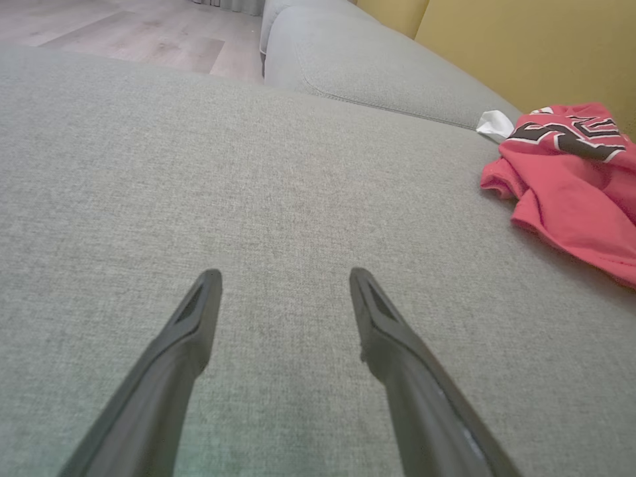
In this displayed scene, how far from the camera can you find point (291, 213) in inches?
7.19

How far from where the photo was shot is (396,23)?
168.0 centimetres

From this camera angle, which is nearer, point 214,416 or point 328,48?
point 214,416

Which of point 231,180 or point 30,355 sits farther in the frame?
point 231,180

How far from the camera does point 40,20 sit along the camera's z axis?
1520 millimetres

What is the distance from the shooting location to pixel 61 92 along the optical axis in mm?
223

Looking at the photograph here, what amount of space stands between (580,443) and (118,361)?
0.188 metres

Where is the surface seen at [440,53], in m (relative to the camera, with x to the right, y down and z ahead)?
(0.457, -0.697, 1.280)

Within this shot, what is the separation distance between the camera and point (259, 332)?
0.421ft

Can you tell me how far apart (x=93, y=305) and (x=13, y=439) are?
48 millimetres

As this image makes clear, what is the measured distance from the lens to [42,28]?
143.7 centimetres

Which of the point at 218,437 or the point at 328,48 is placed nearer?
the point at 218,437

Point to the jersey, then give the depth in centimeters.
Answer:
(595,193), 24.0 centimeters

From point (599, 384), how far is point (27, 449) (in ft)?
0.775

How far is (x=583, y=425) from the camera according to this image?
143 mm

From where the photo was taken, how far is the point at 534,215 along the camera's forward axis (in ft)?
0.745

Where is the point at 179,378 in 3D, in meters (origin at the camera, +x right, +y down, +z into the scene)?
(-0.031, 0.031, 0.067)

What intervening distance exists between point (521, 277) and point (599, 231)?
69mm
